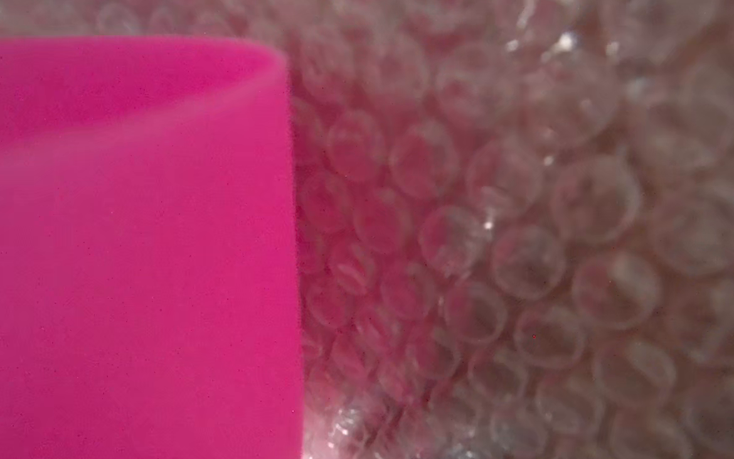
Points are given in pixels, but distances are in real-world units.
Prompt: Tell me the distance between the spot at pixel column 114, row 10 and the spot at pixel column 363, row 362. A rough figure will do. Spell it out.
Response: seventy-seven millimetres

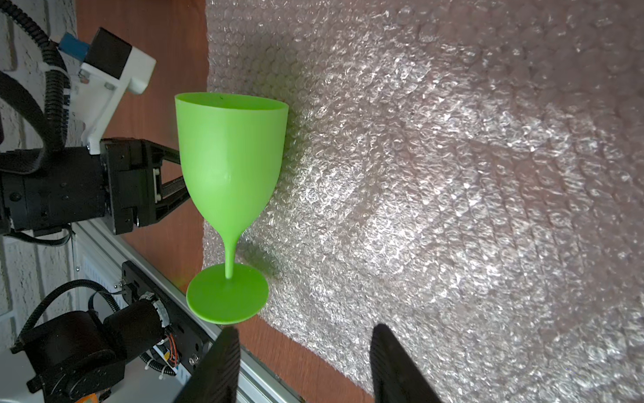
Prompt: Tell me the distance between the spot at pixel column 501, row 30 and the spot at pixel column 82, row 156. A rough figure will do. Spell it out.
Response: two hundred ninety-six millimetres

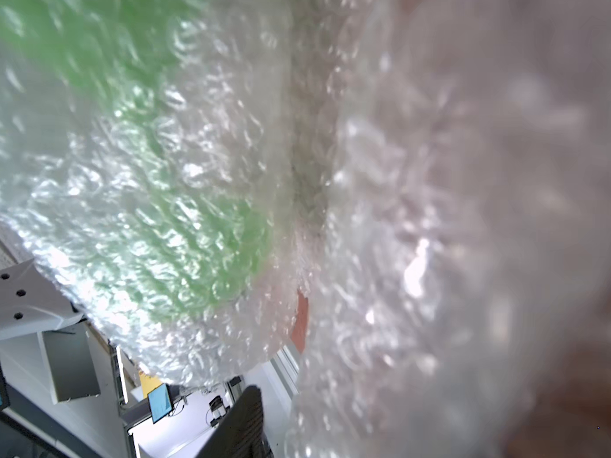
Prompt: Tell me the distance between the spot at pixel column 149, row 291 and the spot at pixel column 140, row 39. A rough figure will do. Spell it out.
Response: sixty-eight millimetres

